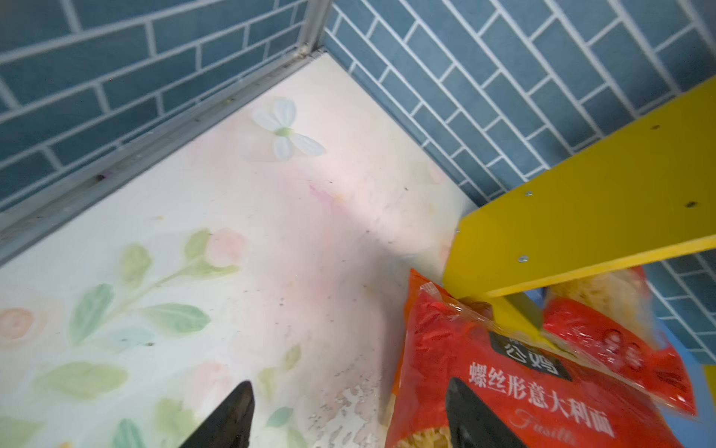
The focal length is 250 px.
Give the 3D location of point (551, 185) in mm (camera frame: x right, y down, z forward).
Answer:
(283, -76, 349)

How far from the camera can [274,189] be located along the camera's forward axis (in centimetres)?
34.3

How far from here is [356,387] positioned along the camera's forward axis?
0.999 ft

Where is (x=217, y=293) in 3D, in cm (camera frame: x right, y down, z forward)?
(-14.0, 4.9, 27.0)

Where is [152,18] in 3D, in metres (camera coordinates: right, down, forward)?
(-0.197, -0.214, 0.254)

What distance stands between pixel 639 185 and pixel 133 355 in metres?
0.505

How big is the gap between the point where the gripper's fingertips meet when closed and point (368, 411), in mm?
249

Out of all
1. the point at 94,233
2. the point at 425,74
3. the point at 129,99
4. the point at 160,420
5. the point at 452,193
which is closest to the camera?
the point at 160,420

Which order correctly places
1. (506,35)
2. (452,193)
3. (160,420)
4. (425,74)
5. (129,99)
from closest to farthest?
(160,420)
(129,99)
(506,35)
(425,74)
(452,193)

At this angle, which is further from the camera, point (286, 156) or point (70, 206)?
point (286, 156)

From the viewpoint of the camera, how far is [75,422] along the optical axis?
19.5 centimetres

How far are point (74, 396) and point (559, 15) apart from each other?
66.9 centimetres

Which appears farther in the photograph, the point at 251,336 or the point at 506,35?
the point at 506,35

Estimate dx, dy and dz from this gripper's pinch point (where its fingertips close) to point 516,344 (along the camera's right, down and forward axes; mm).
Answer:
(116, 12, 77)

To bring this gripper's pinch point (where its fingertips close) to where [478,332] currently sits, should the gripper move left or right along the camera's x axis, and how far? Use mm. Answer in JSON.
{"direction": "right", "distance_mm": 92}

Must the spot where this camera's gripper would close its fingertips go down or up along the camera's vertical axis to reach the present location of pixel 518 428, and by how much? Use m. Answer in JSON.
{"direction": "down", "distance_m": 0.039}

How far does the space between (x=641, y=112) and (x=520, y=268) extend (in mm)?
313

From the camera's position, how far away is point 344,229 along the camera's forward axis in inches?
14.72

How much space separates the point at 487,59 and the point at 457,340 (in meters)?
0.451

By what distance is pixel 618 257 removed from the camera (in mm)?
227

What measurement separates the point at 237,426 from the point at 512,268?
344 millimetres

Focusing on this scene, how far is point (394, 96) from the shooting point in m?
0.531

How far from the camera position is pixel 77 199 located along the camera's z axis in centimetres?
24.7

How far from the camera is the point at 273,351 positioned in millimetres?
276

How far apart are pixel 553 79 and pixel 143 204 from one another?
0.589 meters

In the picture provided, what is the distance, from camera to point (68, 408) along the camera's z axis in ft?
0.642

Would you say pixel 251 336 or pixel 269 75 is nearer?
pixel 251 336
